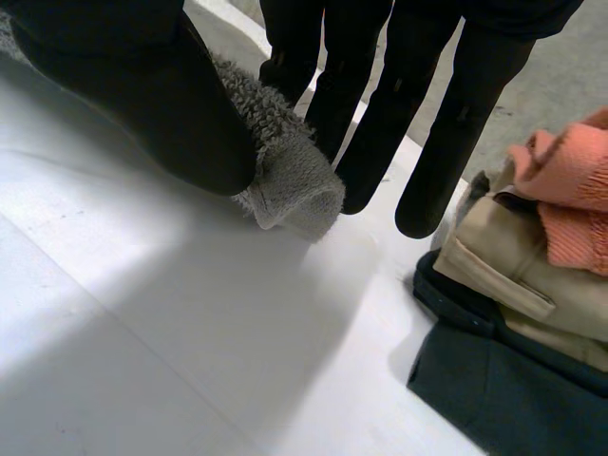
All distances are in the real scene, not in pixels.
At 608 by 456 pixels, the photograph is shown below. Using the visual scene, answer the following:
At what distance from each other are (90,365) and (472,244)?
177 millimetres

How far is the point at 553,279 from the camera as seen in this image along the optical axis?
6.92 inches

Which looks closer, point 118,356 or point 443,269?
point 118,356

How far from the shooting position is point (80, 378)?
0.398ft

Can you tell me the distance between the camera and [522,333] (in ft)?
0.643

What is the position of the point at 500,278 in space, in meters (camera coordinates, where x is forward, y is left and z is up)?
(0.187, -0.100, -0.027)

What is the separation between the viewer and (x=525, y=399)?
0.593 ft

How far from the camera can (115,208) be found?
171 mm

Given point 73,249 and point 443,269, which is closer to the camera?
point 73,249

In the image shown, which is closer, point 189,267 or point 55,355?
point 55,355

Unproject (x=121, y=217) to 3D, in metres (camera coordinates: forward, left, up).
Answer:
(0.170, 0.082, 0.004)

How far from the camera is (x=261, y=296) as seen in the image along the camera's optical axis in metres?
0.180

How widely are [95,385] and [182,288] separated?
0.164ft

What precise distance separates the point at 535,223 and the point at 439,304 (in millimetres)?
71

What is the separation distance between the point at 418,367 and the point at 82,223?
176 mm

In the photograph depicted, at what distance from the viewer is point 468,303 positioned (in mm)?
212

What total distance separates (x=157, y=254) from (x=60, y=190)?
0.050m

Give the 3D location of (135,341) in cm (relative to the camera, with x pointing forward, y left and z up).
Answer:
(13.7, 6.1, -4.3)

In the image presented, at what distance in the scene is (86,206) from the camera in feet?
0.535

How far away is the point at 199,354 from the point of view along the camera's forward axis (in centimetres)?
14.6

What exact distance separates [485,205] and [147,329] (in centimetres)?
16.8
